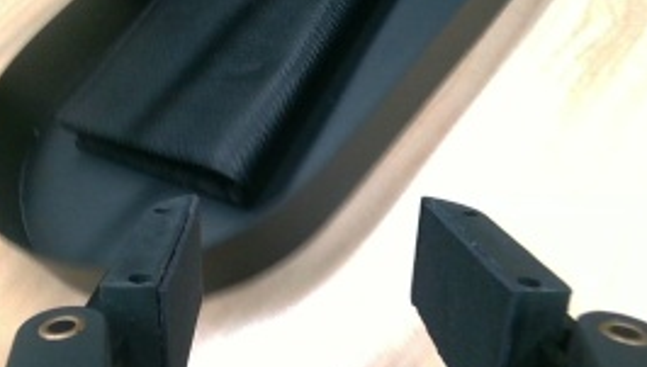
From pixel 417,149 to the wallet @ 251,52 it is 71 millimetres.
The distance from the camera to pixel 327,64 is 202 millimetres.
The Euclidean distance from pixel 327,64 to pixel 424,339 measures 105 millimetres.
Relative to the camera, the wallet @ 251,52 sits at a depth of 199 millimetres.
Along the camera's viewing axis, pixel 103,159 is 207 millimetres out.
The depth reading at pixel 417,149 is 189 millimetres.
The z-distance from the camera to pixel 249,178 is 173 millimetres.
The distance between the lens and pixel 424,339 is 151 millimetres.
